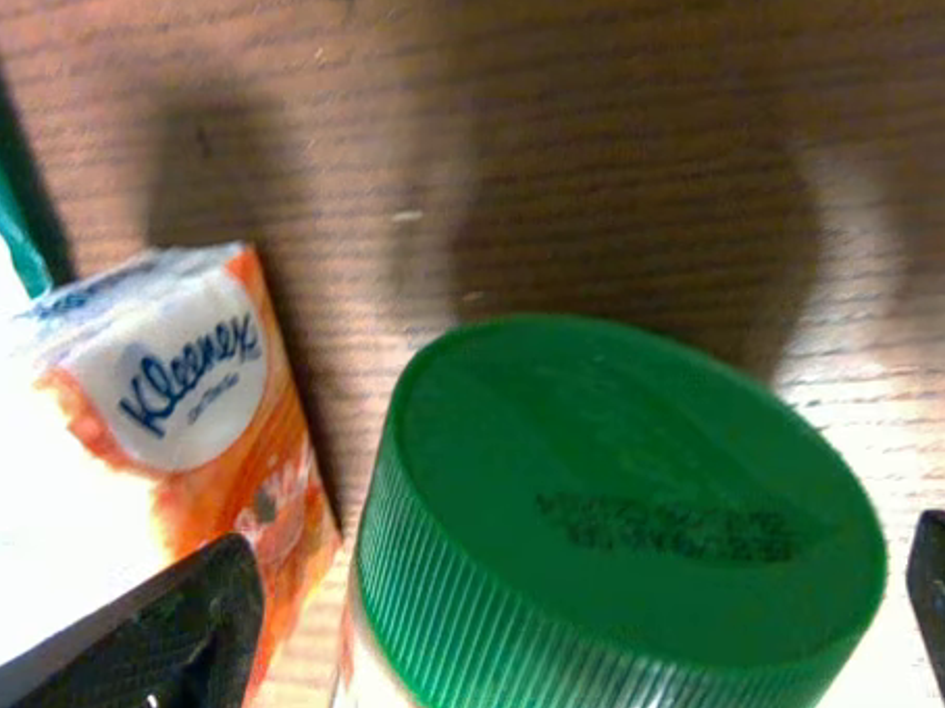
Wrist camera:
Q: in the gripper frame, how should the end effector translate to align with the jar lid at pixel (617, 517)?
6 mm to the right, 21 mm up.
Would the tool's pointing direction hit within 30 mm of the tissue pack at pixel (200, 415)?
No.
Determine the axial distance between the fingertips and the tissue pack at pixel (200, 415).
16 mm.
